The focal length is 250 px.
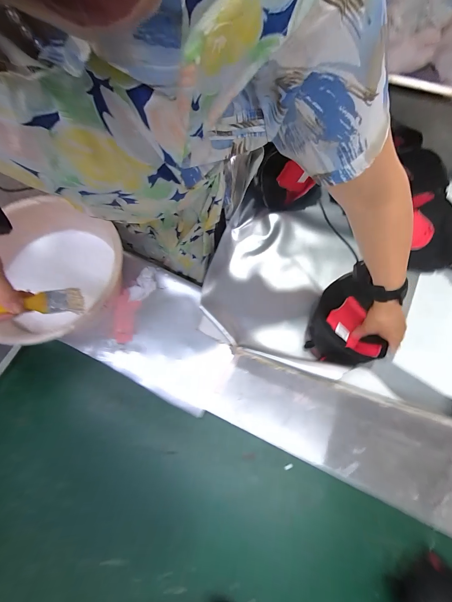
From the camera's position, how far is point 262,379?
54.5cm

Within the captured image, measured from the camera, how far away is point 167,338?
0.571 meters

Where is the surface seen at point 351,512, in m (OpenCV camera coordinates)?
(0.250, 0.424, 0.498)

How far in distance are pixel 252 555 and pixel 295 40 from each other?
0.732 metres

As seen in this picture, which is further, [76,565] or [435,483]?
[435,483]

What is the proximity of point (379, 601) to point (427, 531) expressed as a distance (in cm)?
15.6

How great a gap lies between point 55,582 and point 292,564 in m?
0.424

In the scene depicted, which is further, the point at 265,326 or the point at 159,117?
the point at 265,326

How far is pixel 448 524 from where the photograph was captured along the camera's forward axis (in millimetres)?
497

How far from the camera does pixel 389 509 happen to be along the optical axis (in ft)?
1.675

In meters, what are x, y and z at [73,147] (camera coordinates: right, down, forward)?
(-0.141, -0.142, 0.230)

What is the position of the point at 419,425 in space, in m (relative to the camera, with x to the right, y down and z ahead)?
(0.400, 0.259, 0.517)

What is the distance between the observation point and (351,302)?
576 millimetres

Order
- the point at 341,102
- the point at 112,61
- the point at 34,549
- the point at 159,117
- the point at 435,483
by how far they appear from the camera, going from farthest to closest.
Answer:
the point at 435,483
the point at 34,549
the point at 341,102
the point at 159,117
the point at 112,61

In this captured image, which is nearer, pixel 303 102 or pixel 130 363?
pixel 303 102

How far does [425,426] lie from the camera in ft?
1.689

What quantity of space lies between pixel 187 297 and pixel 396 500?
607 mm

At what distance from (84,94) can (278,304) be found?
1.673 ft

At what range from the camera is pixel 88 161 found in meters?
0.242

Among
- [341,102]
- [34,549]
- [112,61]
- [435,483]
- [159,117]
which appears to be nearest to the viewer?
[112,61]

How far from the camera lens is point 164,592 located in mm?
449

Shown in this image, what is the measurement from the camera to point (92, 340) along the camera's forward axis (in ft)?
1.829

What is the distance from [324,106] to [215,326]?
434mm
